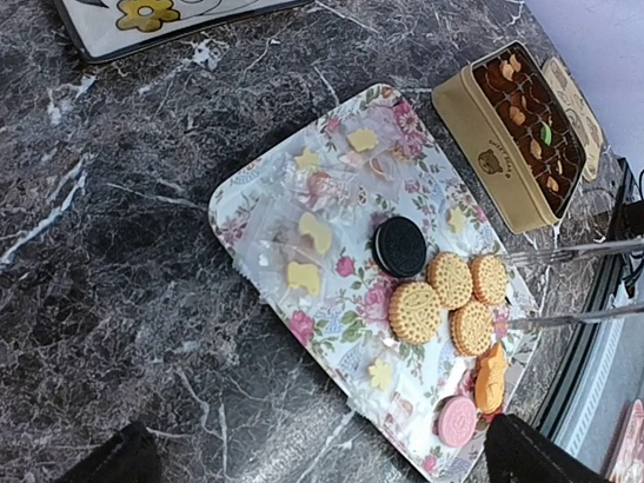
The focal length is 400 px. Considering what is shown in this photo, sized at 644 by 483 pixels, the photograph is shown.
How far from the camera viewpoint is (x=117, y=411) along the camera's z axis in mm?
193

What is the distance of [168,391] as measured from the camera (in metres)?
0.21

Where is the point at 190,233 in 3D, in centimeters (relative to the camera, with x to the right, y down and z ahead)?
(-8.1, -0.4, 23.8)

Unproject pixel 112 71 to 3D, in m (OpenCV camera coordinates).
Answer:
(-0.141, -0.114, 0.231)

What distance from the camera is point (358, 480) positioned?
0.836ft

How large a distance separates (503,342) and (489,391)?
66mm

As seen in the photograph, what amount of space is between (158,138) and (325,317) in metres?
0.16

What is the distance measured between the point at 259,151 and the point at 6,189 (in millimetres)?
171

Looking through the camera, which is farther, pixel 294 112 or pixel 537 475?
pixel 294 112

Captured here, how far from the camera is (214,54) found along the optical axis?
0.27 meters

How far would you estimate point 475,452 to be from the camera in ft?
0.97

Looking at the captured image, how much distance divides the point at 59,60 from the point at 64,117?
46 mm

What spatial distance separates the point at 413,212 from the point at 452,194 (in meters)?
0.06

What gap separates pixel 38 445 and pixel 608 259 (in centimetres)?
72.6

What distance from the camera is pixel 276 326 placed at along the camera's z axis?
0.831 ft

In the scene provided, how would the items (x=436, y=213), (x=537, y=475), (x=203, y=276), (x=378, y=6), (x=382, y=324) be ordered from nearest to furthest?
(x=537, y=475), (x=203, y=276), (x=382, y=324), (x=436, y=213), (x=378, y=6)

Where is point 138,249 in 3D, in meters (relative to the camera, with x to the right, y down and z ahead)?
(-0.107, 0.005, 0.220)

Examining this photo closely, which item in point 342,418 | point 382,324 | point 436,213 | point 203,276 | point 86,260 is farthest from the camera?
point 436,213

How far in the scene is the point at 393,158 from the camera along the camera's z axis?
32.3 cm

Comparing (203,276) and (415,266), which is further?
(415,266)

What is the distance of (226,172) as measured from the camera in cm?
25.9

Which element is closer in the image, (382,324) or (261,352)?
(261,352)

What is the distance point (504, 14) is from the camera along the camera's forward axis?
0.56 meters
